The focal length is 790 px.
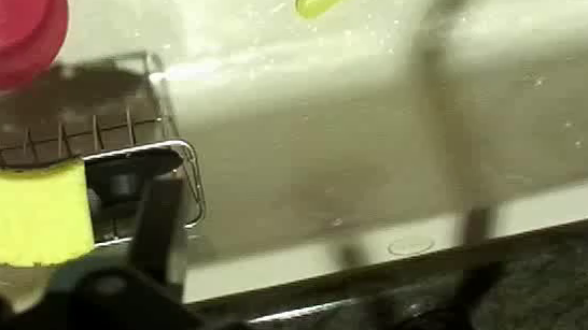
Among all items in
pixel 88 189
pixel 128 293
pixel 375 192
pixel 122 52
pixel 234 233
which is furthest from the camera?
pixel 122 52

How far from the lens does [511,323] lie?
1.853 feet

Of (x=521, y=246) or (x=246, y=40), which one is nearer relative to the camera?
(x=521, y=246)

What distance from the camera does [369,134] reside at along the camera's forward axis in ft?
2.016

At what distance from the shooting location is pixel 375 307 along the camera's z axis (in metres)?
0.520

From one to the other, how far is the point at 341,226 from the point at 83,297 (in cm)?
43.0

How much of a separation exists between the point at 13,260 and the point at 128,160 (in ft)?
0.312

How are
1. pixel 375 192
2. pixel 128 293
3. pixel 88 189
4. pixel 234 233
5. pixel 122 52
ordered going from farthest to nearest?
pixel 122 52 > pixel 375 192 > pixel 234 233 > pixel 88 189 > pixel 128 293

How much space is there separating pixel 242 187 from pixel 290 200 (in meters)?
0.037

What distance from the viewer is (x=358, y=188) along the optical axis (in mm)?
568

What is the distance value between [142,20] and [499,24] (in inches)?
11.91

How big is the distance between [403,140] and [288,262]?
15.3 cm

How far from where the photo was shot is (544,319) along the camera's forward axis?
1.877ft

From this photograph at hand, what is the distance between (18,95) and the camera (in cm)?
59.8

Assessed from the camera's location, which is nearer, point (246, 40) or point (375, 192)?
point (375, 192)

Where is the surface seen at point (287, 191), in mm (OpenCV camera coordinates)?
(-6, 19, 565)

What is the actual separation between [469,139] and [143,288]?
52.2 cm

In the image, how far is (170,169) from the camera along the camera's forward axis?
532 mm

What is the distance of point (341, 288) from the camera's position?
0.518 meters

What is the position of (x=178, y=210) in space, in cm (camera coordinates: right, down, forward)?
(-2.1, 0.8, 14.3)

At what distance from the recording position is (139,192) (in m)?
0.520

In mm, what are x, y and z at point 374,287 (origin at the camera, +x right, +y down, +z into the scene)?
(51, 79, 519)

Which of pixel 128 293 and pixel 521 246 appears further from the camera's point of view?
pixel 521 246
